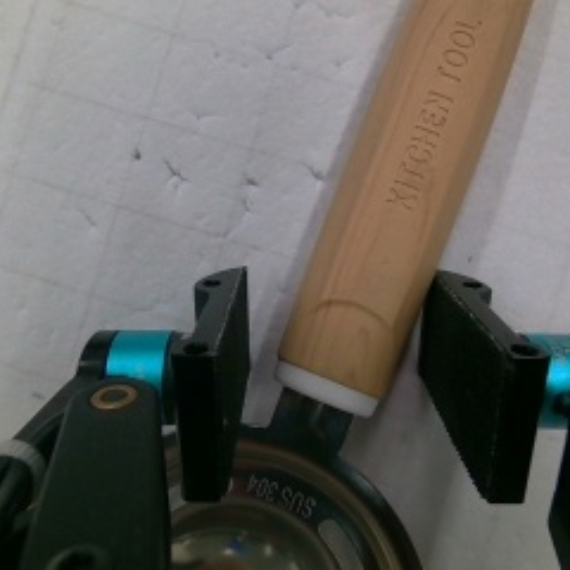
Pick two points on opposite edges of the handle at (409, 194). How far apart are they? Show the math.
Actual span ≈ 2.2 cm
Opposite edges: (345, 170), (456, 212)
Apparent span = sqrt((456 - 345)^2 + (212 - 170)^2) = 119 px
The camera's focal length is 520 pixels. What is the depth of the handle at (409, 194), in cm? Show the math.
Distance = focal length * actual span / apparent span = 520 * 2.2 / 119 = 9.6 cm
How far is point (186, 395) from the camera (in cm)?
6.7
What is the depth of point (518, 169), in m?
0.111
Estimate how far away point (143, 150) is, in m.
0.111
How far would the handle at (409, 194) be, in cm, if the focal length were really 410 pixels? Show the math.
Distance = focal length * actual span / apparent span = 410 * 2.2 / 119 = 7.6 cm
